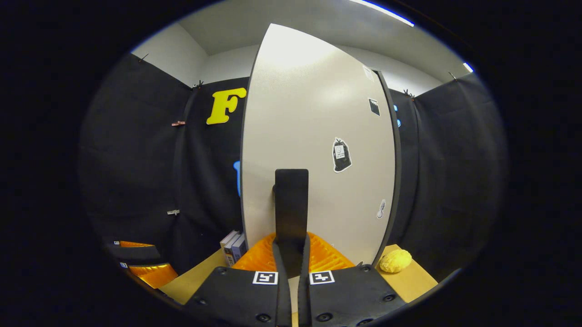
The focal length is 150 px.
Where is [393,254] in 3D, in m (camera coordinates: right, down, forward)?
(0.500, 0.489, 0.459)

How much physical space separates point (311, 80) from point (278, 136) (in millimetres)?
128

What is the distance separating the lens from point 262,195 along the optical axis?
15.5 cm

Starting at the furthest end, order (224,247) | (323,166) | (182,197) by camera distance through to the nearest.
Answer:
(182,197) > (224,247) > (323,166)

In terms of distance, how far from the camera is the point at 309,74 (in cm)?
19.4

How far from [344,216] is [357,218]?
0.04 metres

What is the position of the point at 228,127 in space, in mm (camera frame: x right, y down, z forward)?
(-390, -273, 799)

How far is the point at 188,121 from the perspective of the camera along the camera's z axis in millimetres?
812

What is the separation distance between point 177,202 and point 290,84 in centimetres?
104.4

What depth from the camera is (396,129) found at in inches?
10.85

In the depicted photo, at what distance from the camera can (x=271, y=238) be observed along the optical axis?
13.4 cm

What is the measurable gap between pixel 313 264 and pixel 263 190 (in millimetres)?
101

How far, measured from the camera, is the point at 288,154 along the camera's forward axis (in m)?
0.17

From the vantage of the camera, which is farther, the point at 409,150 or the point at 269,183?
the point at 409,150

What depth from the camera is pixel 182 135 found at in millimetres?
798

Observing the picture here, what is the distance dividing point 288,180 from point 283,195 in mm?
16

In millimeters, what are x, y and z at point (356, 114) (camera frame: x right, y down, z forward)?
(117, -109, 233)

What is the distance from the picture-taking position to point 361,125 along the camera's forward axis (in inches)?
9.31

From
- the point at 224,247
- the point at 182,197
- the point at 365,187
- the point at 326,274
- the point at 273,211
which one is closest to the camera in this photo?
the point at 326,274

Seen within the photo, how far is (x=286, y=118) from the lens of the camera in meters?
0.17

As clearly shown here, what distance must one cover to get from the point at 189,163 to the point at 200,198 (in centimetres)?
27.6

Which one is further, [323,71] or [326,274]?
[323,71]

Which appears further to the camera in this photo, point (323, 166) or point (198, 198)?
point (198, 198)
